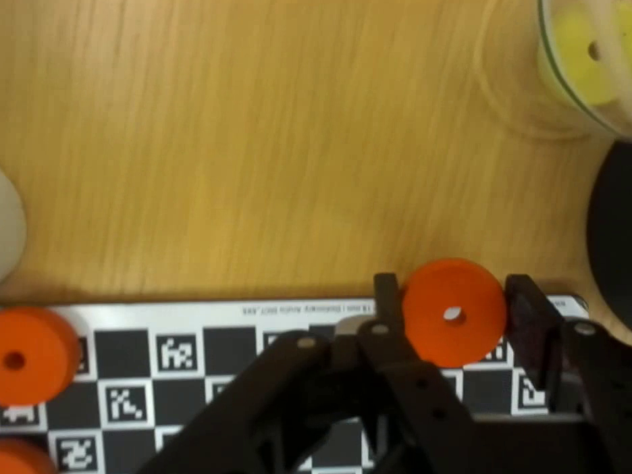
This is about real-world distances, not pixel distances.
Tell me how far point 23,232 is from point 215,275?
0.069m

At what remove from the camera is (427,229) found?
188mm

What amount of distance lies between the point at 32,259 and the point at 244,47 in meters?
0.111

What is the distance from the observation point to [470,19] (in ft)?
0.565

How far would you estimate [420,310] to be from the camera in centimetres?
16.0

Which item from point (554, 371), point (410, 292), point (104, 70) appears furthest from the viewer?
point (104, 70)

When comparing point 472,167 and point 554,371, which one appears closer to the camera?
point 554,371

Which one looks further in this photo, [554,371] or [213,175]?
[213,175]

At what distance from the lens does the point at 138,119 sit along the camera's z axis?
18.4cm

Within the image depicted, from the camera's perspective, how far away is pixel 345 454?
19.5 cm

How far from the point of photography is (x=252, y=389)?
0.103 m

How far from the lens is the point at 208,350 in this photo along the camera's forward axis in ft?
0.627

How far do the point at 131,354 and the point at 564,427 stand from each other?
0.155m

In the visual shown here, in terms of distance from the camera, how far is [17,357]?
187 mm

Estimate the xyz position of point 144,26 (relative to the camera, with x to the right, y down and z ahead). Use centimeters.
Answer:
(-5.9, -7.2, 17.7)

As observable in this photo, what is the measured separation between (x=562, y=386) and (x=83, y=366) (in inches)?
6.55

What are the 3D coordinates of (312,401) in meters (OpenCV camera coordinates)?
(-0.001, 0.038, 0.115)
